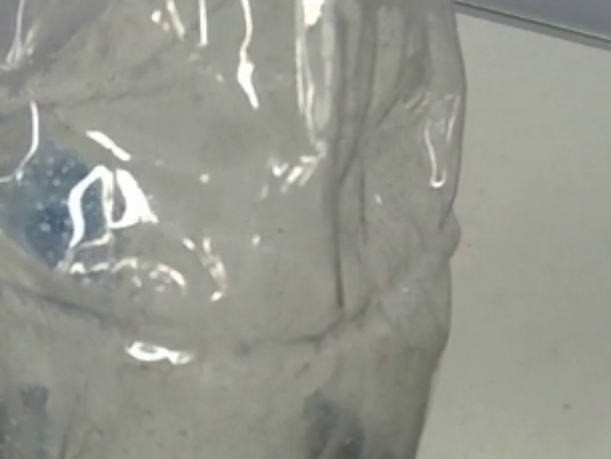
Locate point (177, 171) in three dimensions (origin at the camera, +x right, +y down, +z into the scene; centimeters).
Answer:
(-1.3, -0.6, 8.5)

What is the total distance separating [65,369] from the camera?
0.083 meters

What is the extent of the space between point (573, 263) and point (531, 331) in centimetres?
7.2

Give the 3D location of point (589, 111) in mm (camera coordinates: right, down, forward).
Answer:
(233, -96, 760)

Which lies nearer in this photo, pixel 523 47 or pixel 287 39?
pixel 287 39

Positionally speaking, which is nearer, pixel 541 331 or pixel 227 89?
pixel 227 89

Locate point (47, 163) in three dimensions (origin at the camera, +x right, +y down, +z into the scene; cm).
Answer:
(-2.6, -0.7, 8.5)

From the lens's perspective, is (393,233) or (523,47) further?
(523,47)

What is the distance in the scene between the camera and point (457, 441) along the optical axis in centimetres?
53.6

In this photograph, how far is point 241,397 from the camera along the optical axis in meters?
0.084

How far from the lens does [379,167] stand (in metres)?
0.093

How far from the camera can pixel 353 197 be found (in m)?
0.091

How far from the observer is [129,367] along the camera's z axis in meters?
0.082

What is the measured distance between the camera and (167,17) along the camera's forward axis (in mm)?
88

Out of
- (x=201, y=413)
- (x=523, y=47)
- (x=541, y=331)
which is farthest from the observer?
(x=523, y=47)

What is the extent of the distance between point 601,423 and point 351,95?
1.649 feet

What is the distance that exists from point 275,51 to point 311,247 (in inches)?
0.78

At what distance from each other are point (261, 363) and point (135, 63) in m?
0.032

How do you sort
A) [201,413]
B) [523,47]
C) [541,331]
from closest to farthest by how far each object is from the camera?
[201,413] → [541,331] → [523,47]

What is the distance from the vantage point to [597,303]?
2.002ft

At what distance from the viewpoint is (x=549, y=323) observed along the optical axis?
600 mm

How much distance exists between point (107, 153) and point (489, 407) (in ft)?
1.644
